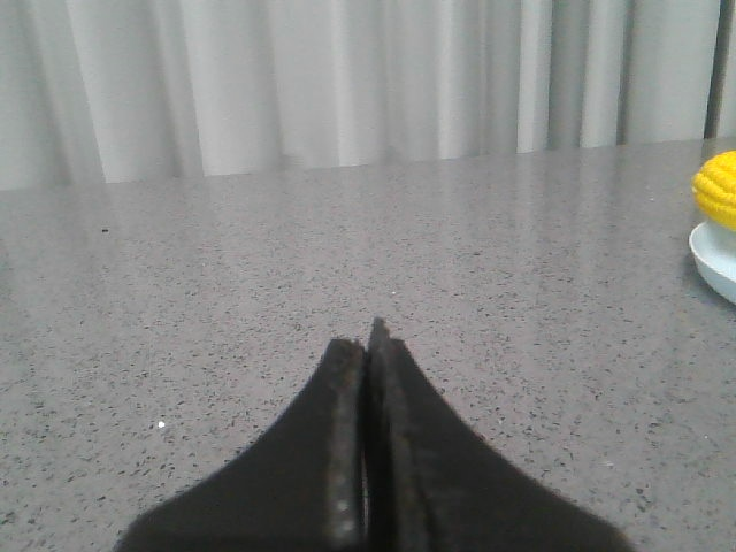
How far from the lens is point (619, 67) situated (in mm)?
726

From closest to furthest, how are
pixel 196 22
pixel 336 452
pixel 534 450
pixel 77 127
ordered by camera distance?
pixel 336 452
pixel 534 450
pixel 196 22
pixel 77 127

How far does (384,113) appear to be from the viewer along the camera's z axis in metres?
0.734

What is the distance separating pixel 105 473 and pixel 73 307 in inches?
7.44

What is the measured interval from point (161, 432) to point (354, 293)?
0.512 feet

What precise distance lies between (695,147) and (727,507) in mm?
622

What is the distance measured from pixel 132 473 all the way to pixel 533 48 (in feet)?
2.144

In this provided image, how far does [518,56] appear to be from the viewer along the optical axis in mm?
715

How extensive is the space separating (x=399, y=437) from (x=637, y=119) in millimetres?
795

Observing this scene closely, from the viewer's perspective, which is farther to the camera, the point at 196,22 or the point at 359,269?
the point at 196,22

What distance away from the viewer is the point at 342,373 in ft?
0.334

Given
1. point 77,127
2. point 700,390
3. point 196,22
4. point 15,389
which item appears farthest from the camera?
point 77,127

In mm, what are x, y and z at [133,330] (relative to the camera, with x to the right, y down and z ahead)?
(-145, 49, 349)

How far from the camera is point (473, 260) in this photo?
41.6 cm

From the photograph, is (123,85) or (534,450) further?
(123,85)

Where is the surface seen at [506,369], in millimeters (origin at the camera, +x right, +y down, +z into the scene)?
(69, 60, 282)

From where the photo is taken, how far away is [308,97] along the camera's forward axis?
2.359 ft

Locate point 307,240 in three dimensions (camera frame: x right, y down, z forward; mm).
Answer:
(-52, -8, 481)

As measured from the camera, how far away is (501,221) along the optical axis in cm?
49.5

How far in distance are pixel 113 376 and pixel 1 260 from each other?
26.9cm

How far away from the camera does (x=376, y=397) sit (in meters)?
0.101

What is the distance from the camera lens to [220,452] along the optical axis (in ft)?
0.788

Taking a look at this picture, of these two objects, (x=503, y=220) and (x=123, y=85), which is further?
(x=123, y=85)
